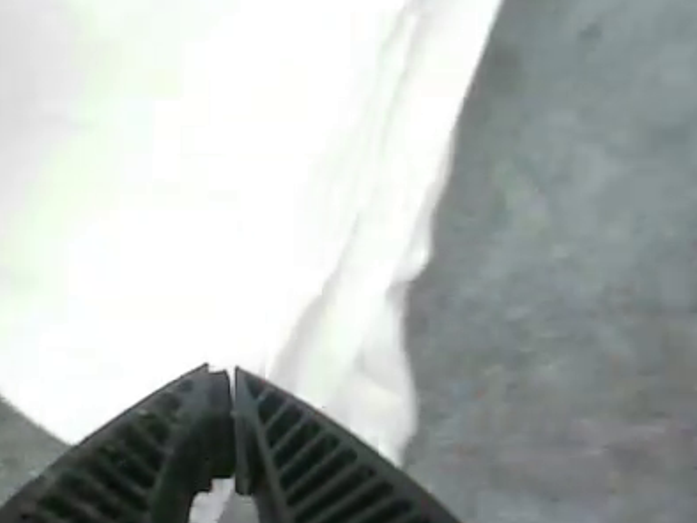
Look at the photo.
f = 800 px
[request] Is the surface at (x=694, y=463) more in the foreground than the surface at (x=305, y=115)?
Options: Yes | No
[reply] No
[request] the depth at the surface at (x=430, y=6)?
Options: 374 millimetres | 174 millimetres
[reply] 174 millimetres
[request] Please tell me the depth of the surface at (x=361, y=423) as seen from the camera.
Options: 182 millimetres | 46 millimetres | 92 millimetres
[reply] 182 millimetres
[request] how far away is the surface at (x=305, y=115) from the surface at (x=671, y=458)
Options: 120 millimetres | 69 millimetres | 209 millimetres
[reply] 120 millimetres
